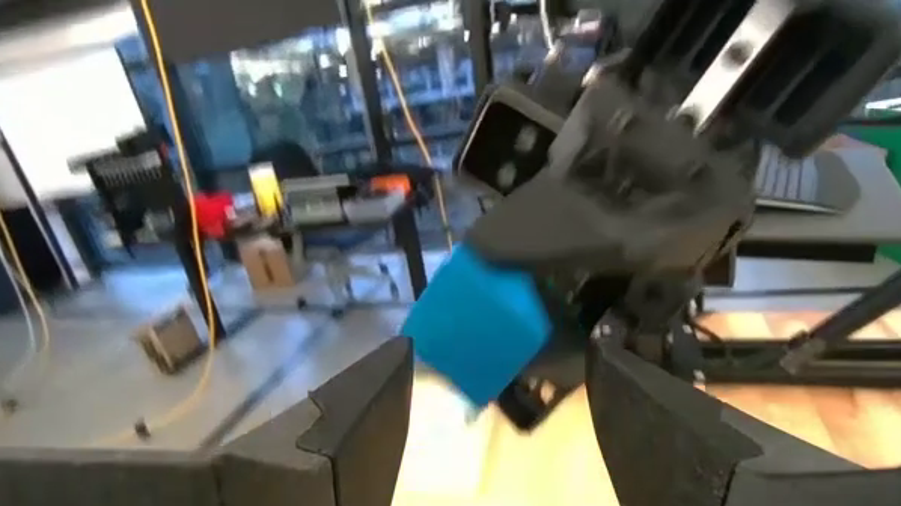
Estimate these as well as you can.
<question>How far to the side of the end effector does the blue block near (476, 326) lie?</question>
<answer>Roughly 5 millimetres left.</answer>
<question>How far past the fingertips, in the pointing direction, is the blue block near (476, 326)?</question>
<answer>7 millimetres more.</answer>
